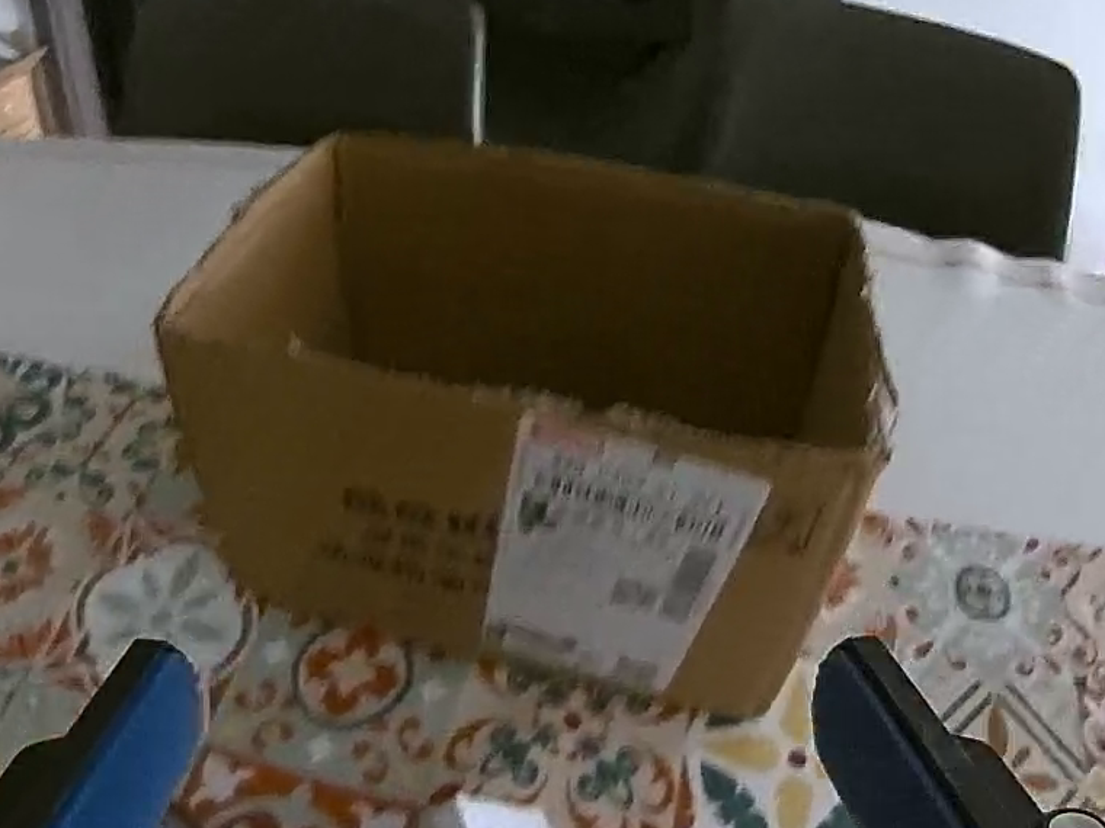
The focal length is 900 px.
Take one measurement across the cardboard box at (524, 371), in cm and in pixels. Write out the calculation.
Physical size ~ 20.7 cm
Edges: (461, 654), (573, 158)
Size in pixels = sqrt((573 - 461)**2 + (654 - 158)**2) = 508 px
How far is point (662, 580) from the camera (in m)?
0.286
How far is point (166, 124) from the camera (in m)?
0.787
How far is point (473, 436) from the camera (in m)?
0.265
